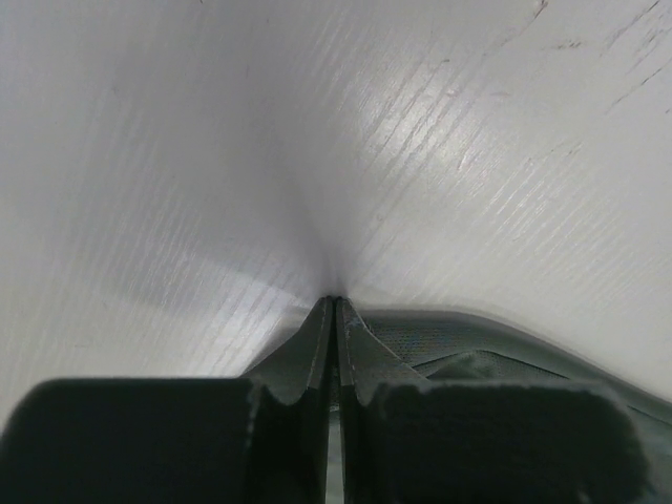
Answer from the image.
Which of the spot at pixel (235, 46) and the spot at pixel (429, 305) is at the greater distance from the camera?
spot at pixel (429, 305)

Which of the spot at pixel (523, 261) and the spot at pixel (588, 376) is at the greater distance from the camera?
spot at pixel (588, 376)

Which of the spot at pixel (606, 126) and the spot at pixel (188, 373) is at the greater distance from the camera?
spot at pixel (188, 373)

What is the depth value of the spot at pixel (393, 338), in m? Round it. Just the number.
0.16

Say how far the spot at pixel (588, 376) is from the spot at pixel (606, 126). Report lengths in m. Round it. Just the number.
0.12

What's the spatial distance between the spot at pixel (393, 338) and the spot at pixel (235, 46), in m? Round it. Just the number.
0.11

